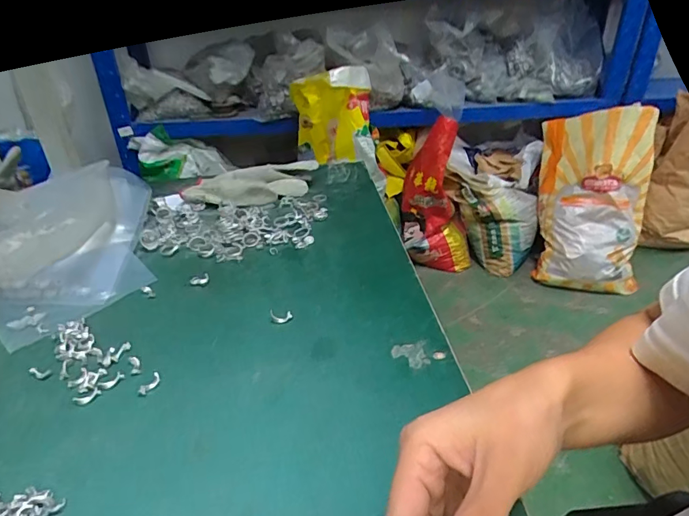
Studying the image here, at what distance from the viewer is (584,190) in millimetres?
1632

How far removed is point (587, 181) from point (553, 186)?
0.455 ft

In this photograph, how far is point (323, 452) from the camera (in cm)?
32.1

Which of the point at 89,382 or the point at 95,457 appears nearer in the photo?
the point at 95,457

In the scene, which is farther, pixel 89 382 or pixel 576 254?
pixel 576 254

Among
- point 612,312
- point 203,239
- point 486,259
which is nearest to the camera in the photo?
point 203,239

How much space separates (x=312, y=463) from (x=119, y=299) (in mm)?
289

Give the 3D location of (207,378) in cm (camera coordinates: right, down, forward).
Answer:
(-11.7, 10.3, 38.8)

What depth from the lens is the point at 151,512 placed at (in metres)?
0.295

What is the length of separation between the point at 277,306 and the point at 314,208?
21.6cm

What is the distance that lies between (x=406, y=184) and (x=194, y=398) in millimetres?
1492

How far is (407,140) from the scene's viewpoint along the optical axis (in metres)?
1.894

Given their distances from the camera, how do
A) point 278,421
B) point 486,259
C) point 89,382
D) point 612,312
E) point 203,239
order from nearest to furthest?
1. point 278,421
2. point 89,382
3. point 203,239
4. point 612,312
5. point 486,259

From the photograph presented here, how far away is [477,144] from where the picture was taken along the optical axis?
6.772 ft

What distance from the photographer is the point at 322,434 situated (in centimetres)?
33.4

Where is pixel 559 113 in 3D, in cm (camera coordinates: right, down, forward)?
(87.4, -59.0, 185.5)

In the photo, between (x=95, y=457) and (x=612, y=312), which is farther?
(x=612, y=312)

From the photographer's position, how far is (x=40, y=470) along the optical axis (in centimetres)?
31.5

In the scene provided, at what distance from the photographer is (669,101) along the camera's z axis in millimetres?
1847

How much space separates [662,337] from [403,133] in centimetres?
168.8

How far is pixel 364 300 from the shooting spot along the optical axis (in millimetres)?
465

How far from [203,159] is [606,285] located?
5.087ft

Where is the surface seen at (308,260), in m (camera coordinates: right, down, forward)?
(-0.043, 0.002, 0.544)
